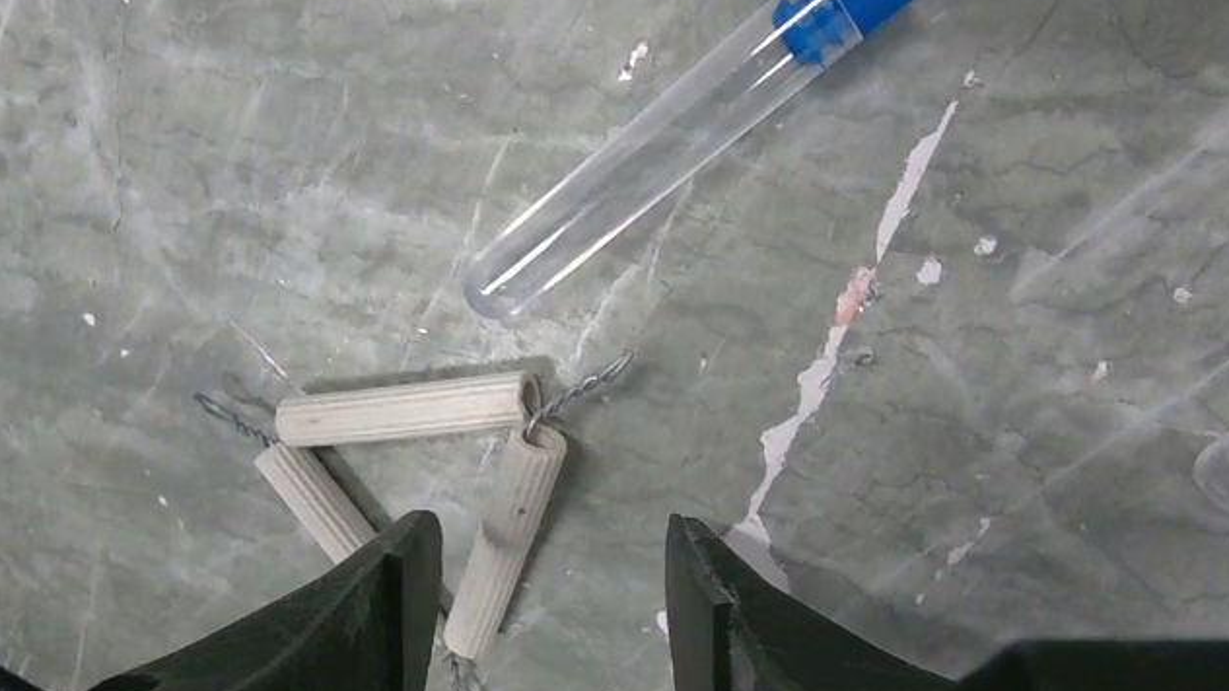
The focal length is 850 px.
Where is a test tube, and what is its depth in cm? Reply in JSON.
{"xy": [829, 8], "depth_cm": 11.8}
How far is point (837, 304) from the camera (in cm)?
14.1
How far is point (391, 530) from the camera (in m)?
0.141
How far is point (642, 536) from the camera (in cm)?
16.5
